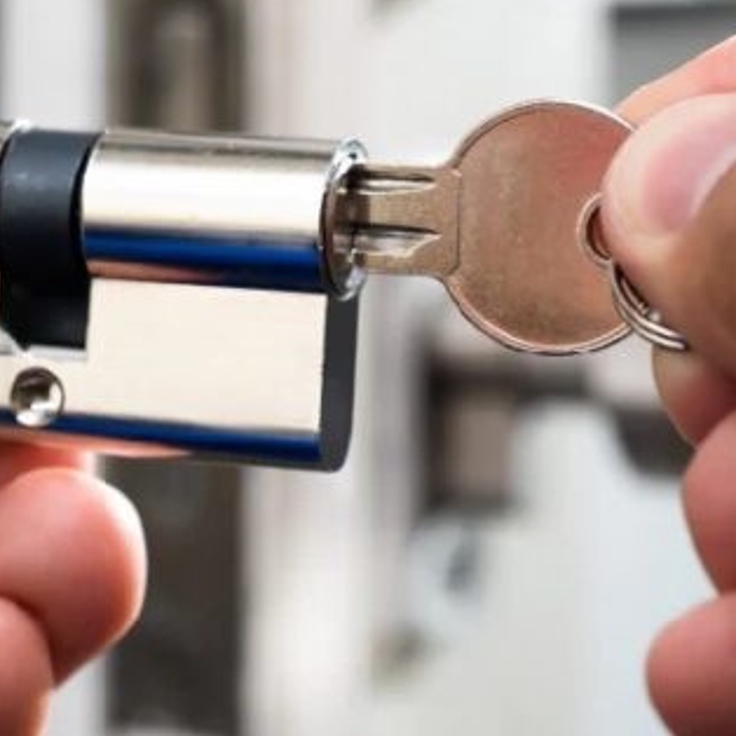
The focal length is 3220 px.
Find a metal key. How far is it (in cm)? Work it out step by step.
Location: (502, 226)
Endpoints: (345, 188), (605, 259)
Apparent size = √((605 - 345)² + (259 - 188)²) = 270 px
Actual size ≈ 3.0 cm
Distance from the camera = focal length · actual size / apparent size = 3220 · 3.0 / 270 = 35.8 cm
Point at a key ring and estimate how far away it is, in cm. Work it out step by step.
Location: (624, 287)
Endpoints: (582, 207), (676, 352)
Apparent size = √((676 - 582)² + (352 - 207)²) = 173 px
Actual size ≈ 1.8 cm
Distance from the camera = focal length · actual size / apparent size = 3220 · 1.8 / 173 = 33.5 cm
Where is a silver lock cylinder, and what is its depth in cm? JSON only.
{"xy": [94, 280], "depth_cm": 37.2}
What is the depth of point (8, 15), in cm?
49.5
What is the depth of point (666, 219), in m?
0.329
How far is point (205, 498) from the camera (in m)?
0.482
